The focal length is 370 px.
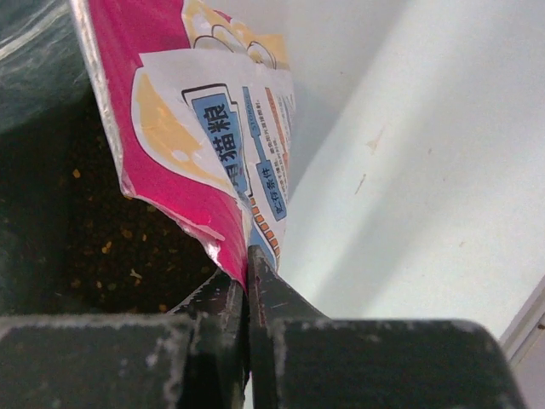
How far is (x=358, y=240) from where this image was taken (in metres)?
0.44

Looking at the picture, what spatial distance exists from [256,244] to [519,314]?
46.8 centimetres

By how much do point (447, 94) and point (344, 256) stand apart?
21.2 centimetres

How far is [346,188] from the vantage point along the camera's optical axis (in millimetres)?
430

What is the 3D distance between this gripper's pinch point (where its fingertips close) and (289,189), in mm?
285

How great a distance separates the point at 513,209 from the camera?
1.428ft

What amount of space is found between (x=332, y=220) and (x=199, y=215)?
345 millimetres

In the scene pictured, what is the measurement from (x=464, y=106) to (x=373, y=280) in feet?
0.73

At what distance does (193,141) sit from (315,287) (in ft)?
1.21

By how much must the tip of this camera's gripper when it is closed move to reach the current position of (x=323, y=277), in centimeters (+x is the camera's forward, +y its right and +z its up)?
(30.3, 7.2, -7.1)

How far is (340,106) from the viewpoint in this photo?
1.349 ft

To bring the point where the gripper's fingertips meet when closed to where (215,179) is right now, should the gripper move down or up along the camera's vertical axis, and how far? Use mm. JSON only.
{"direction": "up", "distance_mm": 26}

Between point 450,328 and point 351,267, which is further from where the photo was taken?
point 351,267

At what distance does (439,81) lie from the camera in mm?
406

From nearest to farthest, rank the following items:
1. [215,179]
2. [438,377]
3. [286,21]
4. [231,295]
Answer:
[438,377] < [231,295] < [215,179] < [286,21]

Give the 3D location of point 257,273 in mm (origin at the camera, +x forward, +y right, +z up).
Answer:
(107, -4, -20)

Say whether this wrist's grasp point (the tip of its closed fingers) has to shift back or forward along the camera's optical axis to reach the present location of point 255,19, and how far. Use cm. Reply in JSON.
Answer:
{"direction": "forward", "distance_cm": 24.3}

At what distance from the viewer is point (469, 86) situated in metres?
0.41

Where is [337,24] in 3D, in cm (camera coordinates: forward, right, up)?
(39.4, 6.9, 19.2)

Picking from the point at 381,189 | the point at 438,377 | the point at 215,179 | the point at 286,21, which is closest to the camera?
the point at 438,377

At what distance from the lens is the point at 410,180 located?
1.404 feet

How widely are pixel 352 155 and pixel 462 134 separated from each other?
0.12m

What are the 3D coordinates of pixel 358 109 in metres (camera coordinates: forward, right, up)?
(0.412, 0.094, 0.105)

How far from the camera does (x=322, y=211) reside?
1.429 ft

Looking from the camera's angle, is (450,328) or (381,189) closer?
(450,328)

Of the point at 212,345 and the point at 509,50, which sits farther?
the point at 509,50

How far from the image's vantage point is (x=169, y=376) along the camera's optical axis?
31 mm
